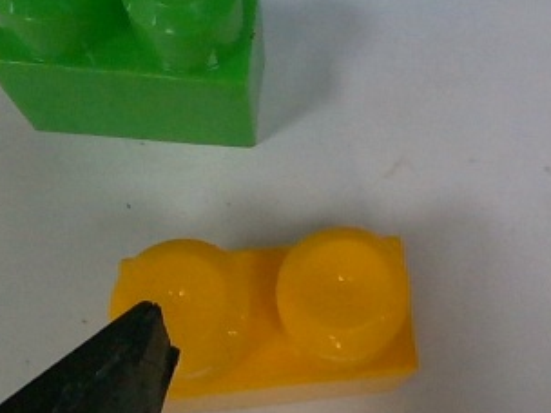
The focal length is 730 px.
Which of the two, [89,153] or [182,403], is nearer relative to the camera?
[182,403]

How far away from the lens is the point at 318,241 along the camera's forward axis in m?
0.146

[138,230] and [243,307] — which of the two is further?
[138,230]

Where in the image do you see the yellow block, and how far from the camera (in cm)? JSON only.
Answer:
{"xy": [278, 317], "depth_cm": 15.4}

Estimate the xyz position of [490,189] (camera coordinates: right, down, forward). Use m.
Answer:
(0.064, -0.005, 0.209)

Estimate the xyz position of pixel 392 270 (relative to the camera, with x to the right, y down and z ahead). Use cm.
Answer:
(2.3, 1.3, 14.2)

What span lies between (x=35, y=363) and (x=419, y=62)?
0.139m

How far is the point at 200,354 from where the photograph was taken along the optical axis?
5.42 inches

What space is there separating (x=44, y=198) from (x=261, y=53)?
7.3cm

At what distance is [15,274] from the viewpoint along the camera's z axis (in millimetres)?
204

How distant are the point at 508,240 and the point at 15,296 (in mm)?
135

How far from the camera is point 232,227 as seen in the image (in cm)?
20.6

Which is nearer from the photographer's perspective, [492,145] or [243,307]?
[243,307]

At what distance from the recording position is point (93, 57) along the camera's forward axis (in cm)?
18.0

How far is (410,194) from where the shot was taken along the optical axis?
0.209 meters

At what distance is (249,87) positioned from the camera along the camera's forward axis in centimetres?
18.6

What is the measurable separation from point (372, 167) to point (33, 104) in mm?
93

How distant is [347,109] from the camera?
0.721 ft
